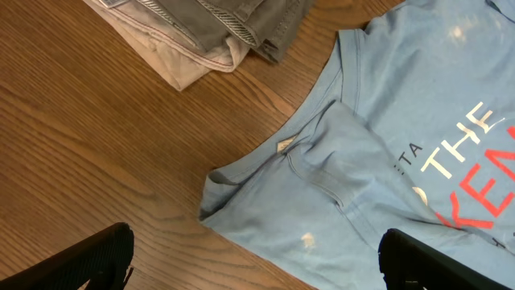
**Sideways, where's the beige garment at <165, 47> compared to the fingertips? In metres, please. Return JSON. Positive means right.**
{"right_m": -0.088}

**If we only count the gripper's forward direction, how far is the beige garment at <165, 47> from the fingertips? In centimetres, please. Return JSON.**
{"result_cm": 19.1}

